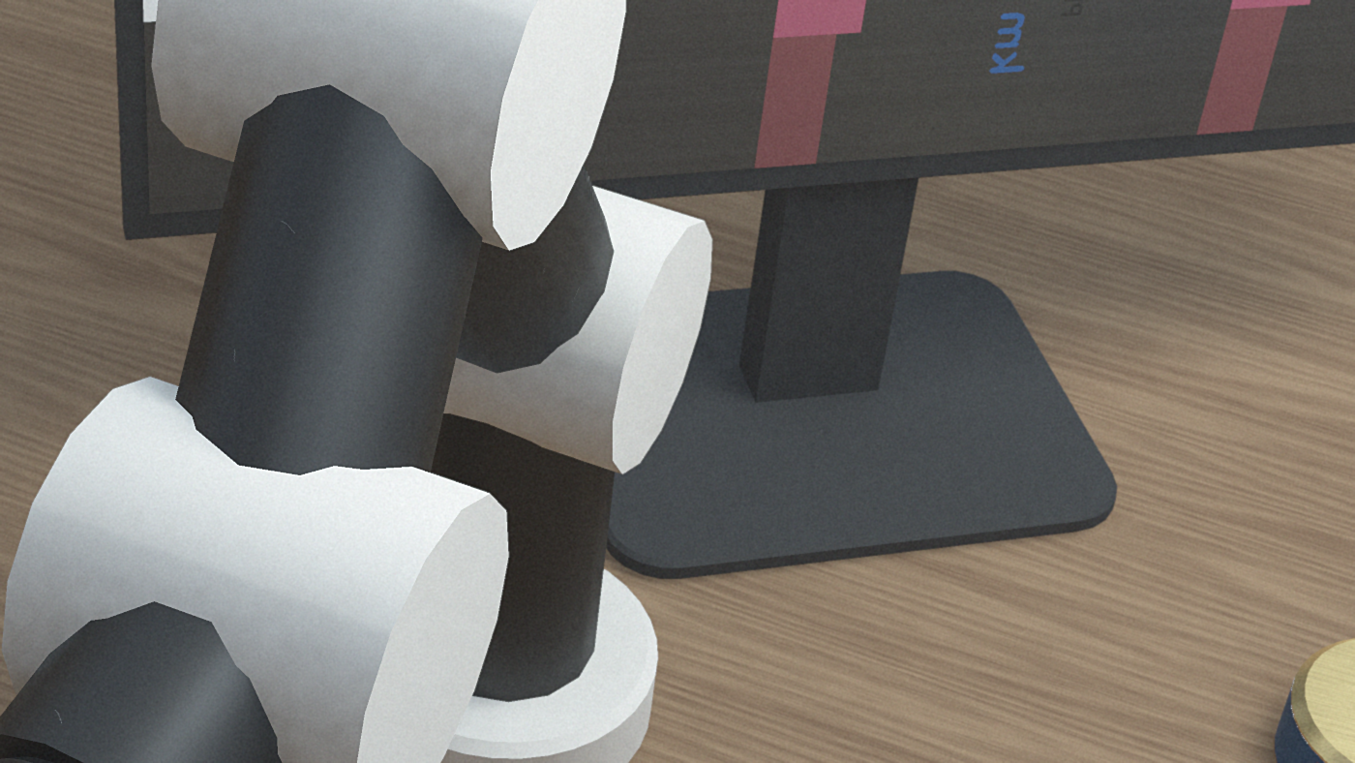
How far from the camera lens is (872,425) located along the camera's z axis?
1.118 metres

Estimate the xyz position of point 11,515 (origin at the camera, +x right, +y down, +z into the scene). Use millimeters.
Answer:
(-260, 52, 1038)

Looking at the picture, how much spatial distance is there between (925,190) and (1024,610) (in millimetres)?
287

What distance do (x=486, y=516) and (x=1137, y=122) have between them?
50.2 cm

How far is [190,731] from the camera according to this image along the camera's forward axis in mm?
596

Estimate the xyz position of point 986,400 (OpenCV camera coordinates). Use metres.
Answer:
(0.132, 0.008, 1.139)

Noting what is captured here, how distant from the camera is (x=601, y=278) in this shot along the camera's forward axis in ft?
2.672

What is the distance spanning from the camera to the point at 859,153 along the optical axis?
3.405 feet

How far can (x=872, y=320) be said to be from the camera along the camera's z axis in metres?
1.110

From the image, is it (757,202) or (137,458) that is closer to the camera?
(137,458)

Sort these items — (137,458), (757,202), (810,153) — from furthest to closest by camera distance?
(757,202) > (810,153) > (137,458)

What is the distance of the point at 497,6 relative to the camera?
0.634 meters

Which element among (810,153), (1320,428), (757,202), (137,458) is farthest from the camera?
(757,202)

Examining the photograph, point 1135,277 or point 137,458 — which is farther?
point 1135,277

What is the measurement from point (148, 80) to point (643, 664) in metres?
0.271

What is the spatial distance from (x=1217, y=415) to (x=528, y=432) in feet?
1.387

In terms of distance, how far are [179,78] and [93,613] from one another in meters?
0.137

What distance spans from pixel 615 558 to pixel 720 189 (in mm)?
151

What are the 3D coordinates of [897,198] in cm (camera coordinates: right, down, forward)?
(8.9, -7.4, 107.1)

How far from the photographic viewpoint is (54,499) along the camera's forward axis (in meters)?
0.619

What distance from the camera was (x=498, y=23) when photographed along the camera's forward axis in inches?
24.91

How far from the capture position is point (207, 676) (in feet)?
1.976
